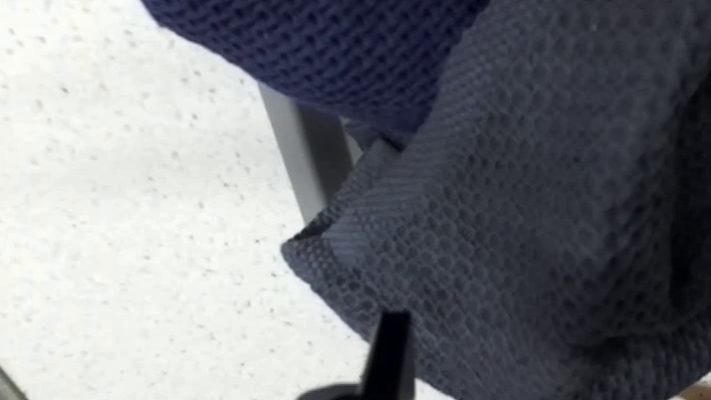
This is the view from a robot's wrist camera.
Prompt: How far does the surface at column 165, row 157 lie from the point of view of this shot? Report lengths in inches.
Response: 12.1

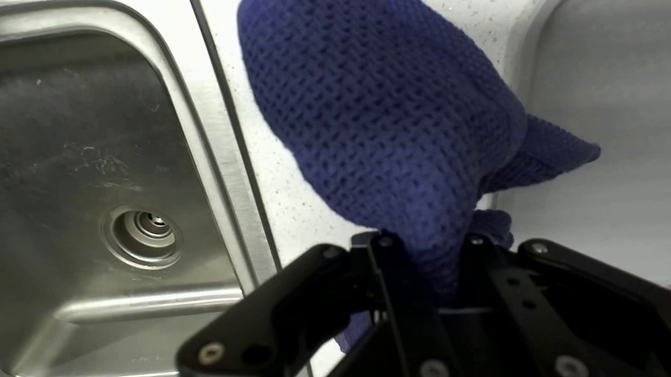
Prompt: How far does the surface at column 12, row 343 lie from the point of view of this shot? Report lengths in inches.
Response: 21.1

